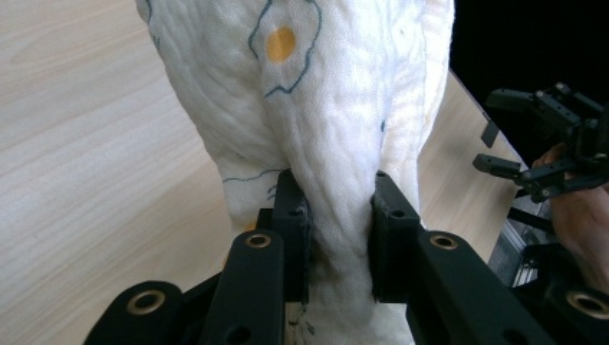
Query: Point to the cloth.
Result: column 316, row 92
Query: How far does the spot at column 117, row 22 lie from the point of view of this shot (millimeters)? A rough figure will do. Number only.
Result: 241
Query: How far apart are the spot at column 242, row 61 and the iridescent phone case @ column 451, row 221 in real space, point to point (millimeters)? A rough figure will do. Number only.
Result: no iridescent phone case visible
